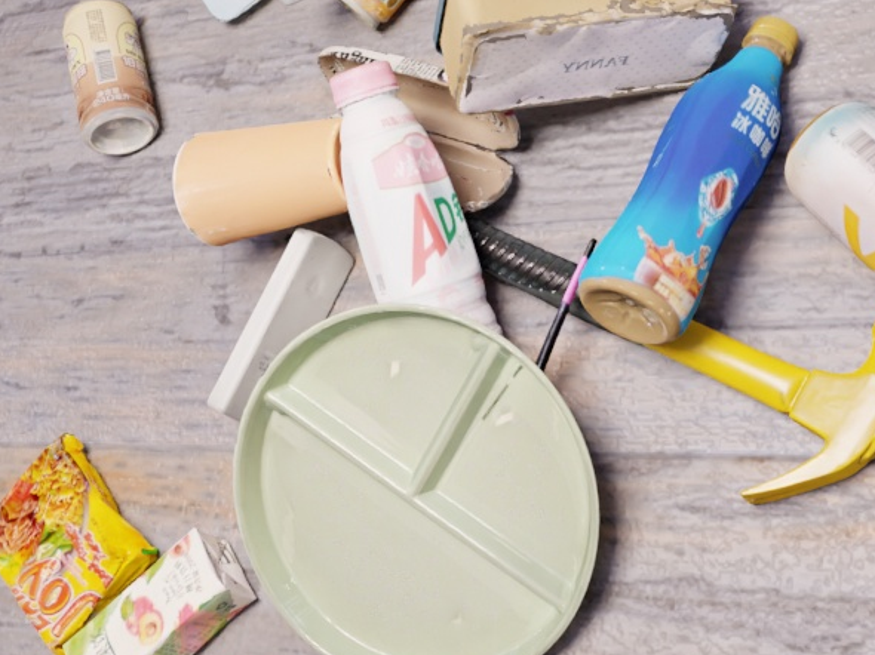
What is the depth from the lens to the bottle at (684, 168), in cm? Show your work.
Edges: (775, 16), (617, 334)
Real size parallel to the image plane ≈ 20.5 cm
Apparent size = √((775 − 617)² + (334 − 16)²) = 355 px
Focal length ≈ 1360 px
Depth = focal length × real size ÷ apparent size = 1360 × 20.5 ÷ 355 = 78.5 cm
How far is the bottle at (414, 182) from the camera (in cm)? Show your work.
Edges: (369, 62), (454, 316)
Real size parallel to the image plane ≈ 16.5 cm
Apparent size = √((454 − 369)² + (316 − 62)²) = 268 px
Depth = focal length × real size ÷ apparent size = 1360 × 16.5 ÷ 268 = 83.7 cm
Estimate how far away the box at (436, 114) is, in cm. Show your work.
Edges: (329, 47), (493, 205)
Real size parallel to the image plane ≈ 15.1 cm
Apparent size = √((493 − 329)² + (205 − 47)²) = 228 px
Depth = focal length × real size ÷ apparent size = 1360 × 15.1 ÷ 228 = 90.1 cm
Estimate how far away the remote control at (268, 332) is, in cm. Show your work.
Edges: (329, 237), (233, 420)
Real size parallel to the image plane ≈ 13.8 cm
Apparent size = √((329 − 233)² + (420 − 237)²) = 207 px
Depth = focal length × real size ÷ apparent size = 1360 × 13.8 ÷ 207 = 90.7 cm
